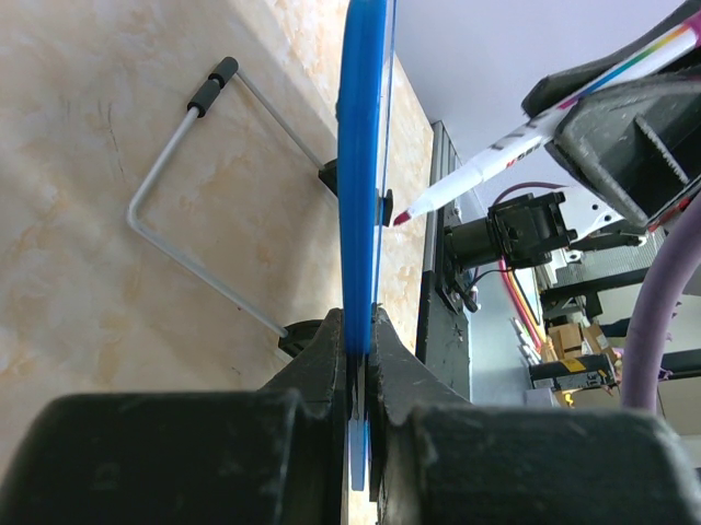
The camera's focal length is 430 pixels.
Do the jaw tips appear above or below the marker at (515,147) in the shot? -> Below
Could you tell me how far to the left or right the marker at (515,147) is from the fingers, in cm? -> Right: 5.5 centimeters
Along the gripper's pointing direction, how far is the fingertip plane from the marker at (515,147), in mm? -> 48 millimeters
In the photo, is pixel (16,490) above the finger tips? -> No
